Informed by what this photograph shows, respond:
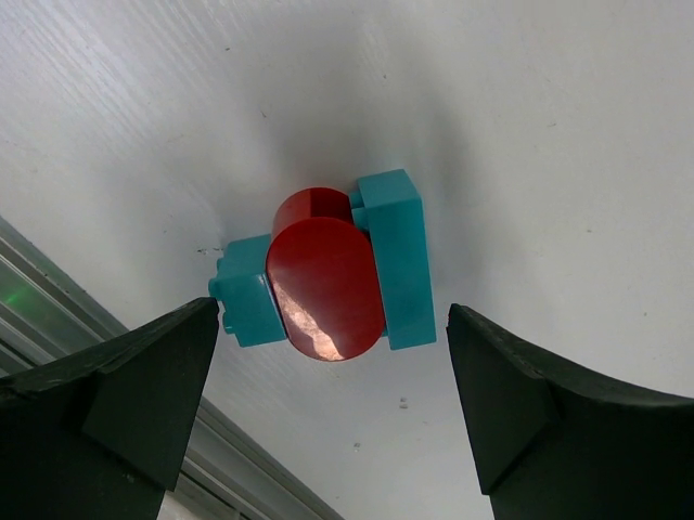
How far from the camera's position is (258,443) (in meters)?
0.238

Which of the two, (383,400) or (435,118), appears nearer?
(435,118)

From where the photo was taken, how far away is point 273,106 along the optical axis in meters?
0.152

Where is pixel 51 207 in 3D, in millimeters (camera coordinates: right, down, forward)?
(-116, -22, 165)

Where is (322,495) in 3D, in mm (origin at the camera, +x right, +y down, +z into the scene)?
(-15, 145, 264)

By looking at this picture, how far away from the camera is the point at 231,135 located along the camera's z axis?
156 millimetres

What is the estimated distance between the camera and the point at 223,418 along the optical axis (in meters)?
0.228

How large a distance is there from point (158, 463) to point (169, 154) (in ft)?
0.349

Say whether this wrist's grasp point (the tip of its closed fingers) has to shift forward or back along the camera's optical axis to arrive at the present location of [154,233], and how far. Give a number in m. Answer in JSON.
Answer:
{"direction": "forward", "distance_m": 0.023}

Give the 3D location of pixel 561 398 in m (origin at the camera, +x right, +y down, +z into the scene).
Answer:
(0.036, 0.023, 0.071)

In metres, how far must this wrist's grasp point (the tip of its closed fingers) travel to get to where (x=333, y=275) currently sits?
0.013

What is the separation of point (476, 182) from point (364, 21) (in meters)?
0.074

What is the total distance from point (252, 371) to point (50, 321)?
96 millimetres

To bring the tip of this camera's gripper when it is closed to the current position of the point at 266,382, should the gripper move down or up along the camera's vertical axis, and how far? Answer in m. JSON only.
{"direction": "down", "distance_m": 0.044}

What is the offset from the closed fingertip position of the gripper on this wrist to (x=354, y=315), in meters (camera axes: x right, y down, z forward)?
(0.009, 0.003, 0.011)

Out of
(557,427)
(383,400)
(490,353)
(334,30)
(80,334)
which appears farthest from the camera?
(383,400)

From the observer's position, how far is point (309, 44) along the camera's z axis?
0.471ft

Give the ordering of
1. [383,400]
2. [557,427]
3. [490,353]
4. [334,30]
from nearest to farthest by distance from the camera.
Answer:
[557,427] → [490,353] → [334,30] → [383,400]

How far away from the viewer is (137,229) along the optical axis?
17.2 centimetres

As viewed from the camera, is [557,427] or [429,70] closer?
[557,427]

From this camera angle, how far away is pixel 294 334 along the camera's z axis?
16.3 centimetres

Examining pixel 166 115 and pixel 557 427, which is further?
pixel 166 115

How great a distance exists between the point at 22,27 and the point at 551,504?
0.195 meters

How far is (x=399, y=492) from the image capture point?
26.9cm

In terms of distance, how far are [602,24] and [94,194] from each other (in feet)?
0.642

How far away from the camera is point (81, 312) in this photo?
0.193m

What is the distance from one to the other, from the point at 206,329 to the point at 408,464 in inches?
6.83
